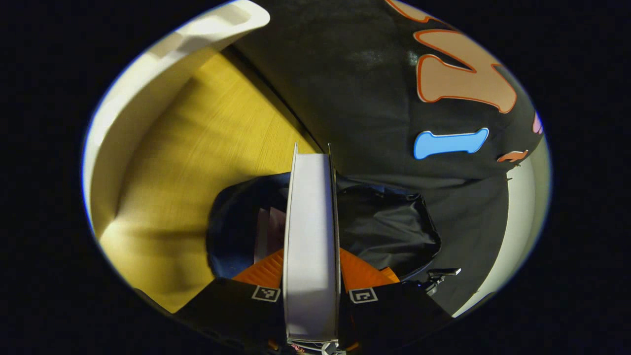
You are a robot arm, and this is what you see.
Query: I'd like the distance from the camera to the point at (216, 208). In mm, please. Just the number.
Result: 176
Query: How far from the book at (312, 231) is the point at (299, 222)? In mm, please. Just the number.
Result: 12
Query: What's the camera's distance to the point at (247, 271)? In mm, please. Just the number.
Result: 84
